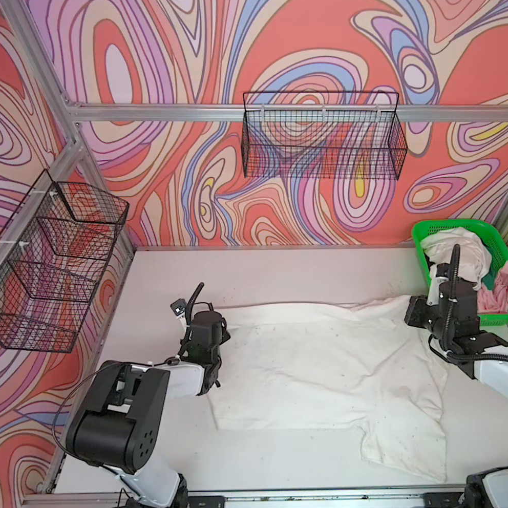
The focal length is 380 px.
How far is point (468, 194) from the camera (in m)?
1.143
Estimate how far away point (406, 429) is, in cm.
86.2
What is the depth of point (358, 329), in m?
1.034
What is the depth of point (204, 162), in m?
1.052
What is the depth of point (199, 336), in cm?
74.9
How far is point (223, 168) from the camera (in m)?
1.070
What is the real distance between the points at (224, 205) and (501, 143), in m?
0.805
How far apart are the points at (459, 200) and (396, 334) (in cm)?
47.9
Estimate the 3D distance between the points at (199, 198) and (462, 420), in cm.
93.1
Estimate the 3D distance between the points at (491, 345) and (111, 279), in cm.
106.2
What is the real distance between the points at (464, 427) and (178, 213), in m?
0.983
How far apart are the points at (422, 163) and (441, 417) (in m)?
0.671
